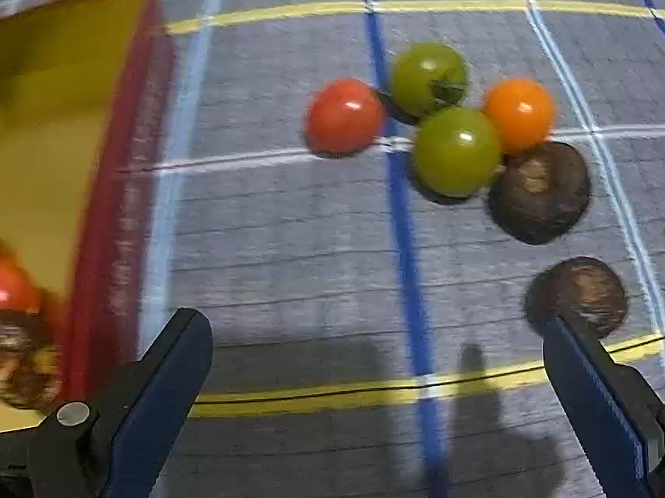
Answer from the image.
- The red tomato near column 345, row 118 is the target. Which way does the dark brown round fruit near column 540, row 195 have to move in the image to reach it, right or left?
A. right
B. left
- B
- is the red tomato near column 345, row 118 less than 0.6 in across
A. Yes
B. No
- B
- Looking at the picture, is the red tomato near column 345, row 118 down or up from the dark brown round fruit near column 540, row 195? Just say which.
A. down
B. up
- B
